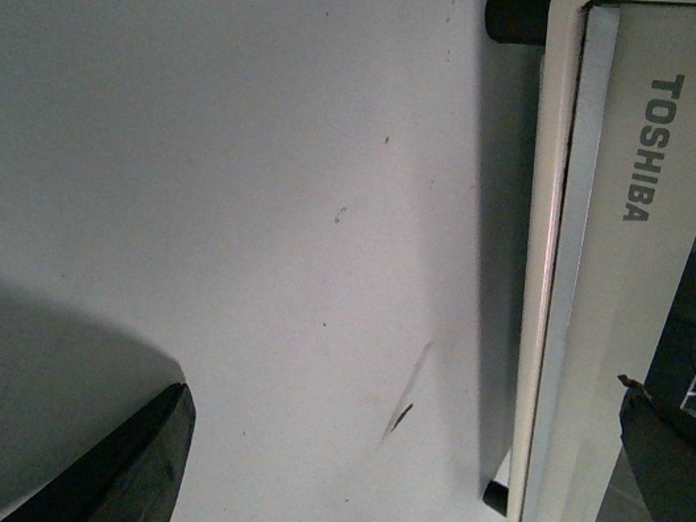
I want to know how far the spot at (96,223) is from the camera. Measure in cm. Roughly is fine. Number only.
7
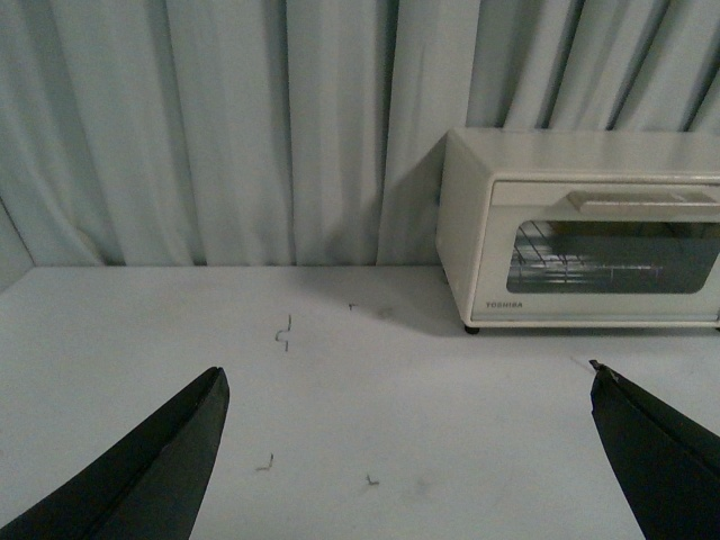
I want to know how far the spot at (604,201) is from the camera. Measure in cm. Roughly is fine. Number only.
41
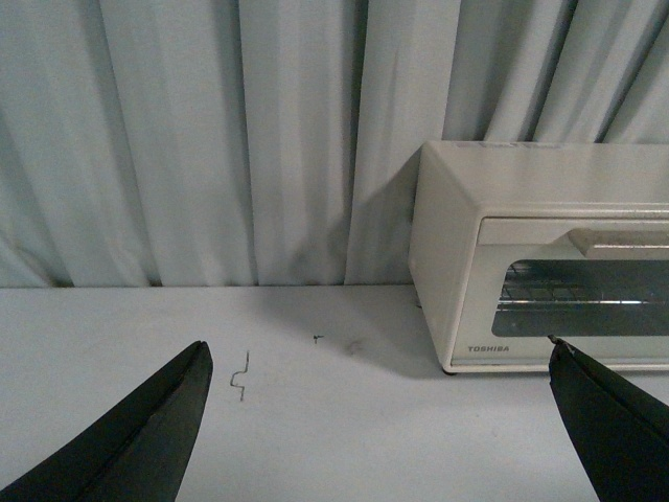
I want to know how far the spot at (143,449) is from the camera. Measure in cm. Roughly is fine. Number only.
7
